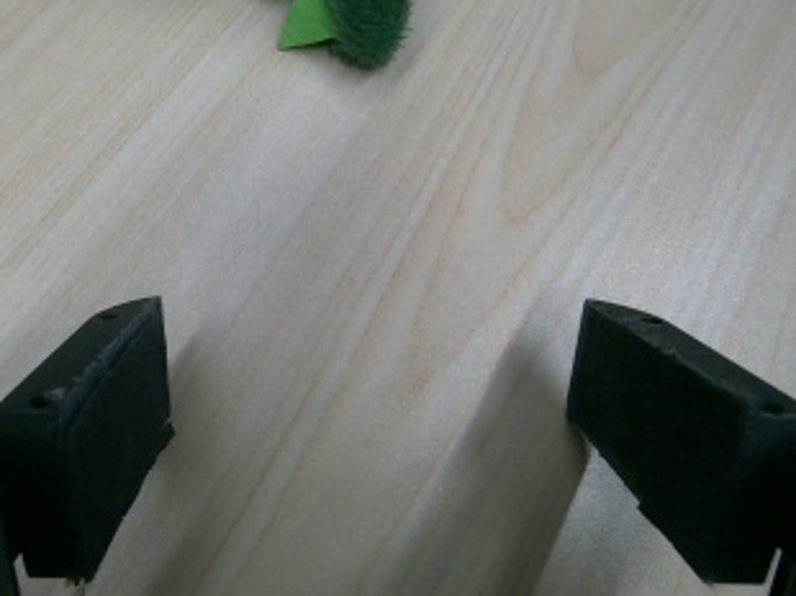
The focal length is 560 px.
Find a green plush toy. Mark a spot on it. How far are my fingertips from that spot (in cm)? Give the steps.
Where the fingertips would meet: pixel (368, 335), depth ≈ 11.4 cm
Green plush toy: pixel (353, 21), depth ≈ 12.0 cm
Forward = object depth - fingertip depth = 12.0 - 11.4 = 0.6 cm
Right of the fingertips ≈ -0.3 cm
Down from the fingertips ≈ -6.7 cm
Distance = √(forward² + right² + down²) = √(0.6² + (-0.3)² + (-6.7)²) = 6.7 cm
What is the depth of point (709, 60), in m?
0.131
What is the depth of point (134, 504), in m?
0.100
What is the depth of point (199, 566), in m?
0.097
